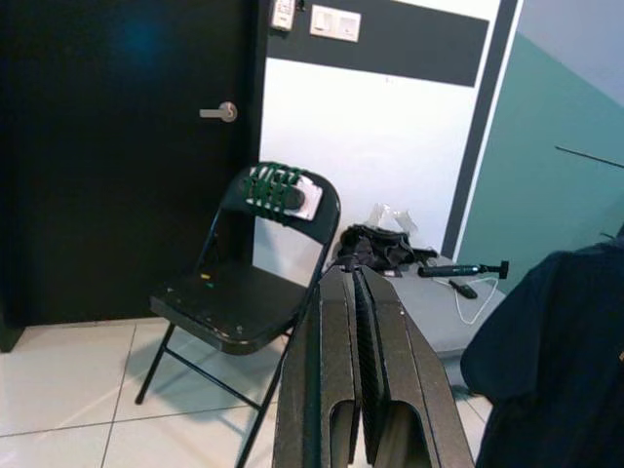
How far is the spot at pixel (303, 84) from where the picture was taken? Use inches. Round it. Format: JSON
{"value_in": 49}
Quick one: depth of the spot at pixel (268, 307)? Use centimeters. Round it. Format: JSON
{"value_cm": 102}
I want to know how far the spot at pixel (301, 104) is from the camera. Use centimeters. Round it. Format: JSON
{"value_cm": 125}
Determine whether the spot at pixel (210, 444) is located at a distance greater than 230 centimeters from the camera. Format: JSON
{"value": false}
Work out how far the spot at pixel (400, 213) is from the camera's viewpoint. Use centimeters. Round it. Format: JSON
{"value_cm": 136}
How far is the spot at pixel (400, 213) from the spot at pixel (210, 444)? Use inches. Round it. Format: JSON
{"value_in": 36}
